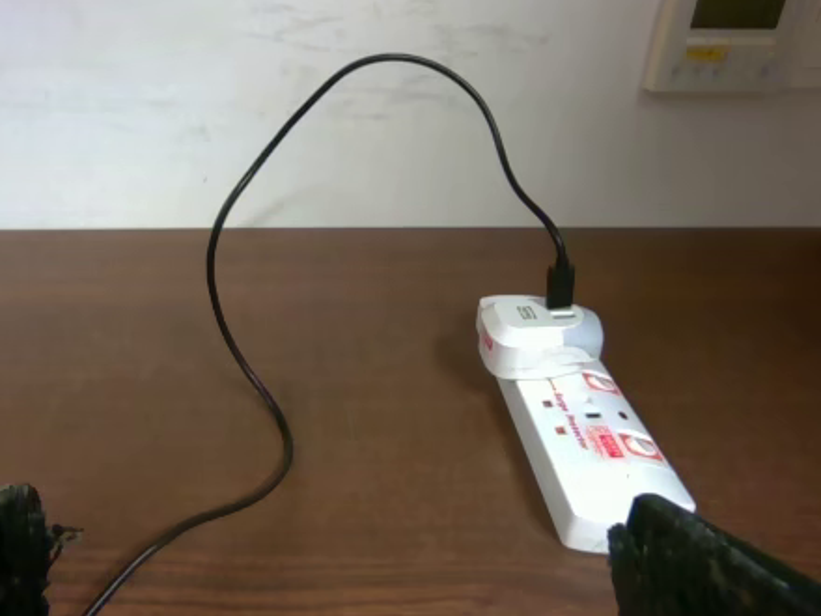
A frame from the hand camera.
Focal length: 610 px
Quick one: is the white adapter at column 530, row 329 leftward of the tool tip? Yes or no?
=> no
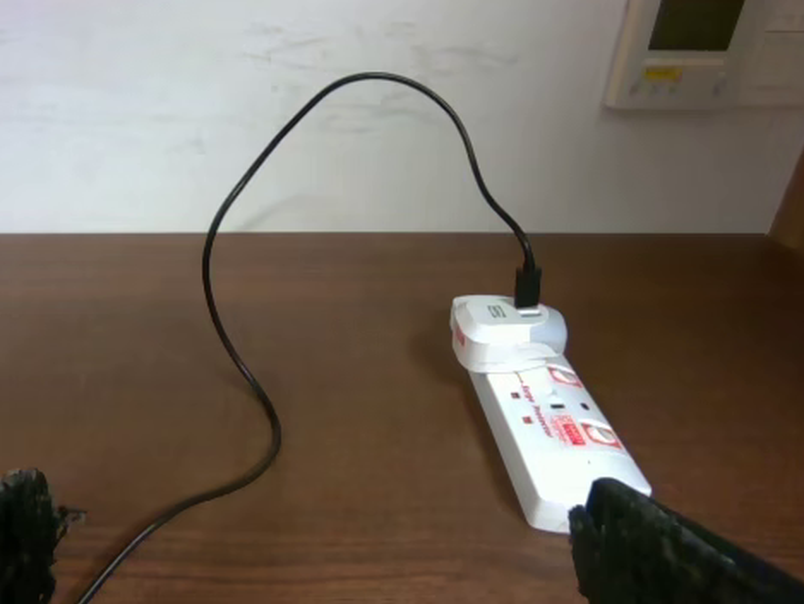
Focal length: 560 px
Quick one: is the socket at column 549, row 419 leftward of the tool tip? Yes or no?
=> no
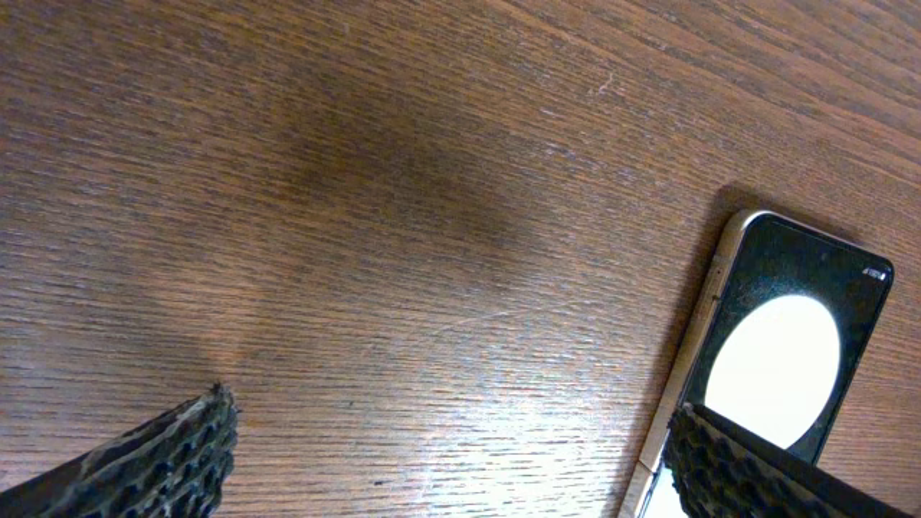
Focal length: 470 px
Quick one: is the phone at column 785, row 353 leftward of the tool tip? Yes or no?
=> no
